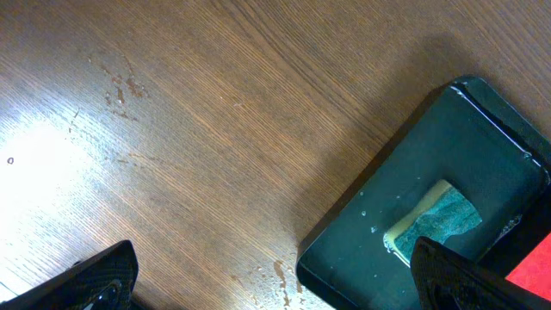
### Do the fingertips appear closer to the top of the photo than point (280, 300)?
Yes.

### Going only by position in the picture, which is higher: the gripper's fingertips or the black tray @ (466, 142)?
The black tray @ (466, 142) is higher in the picture.

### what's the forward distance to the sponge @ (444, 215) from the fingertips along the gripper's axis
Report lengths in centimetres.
Along the gripper's pointing direction, the sponge @ (444, 215) lies ahead of the fingertips by 16.9 cm.

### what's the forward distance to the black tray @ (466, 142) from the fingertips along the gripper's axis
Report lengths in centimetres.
Along the gripper's pointing direction, the black tray @ (466, 142) lies ahead of the fingertips by 21.6 cm.

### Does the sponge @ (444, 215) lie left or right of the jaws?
The sponge @ (444, 215) lies to the gripper's right.

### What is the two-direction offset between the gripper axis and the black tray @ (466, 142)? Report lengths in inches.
The sideways and vertical offset from the gripper's axis to the black tray @ (466, 142) is 8.4 in right and 2.0 in down.

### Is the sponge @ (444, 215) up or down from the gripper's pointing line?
For pointing at the sponge @ (444, 215), the required vertical shift in the gripper's own frame is down.

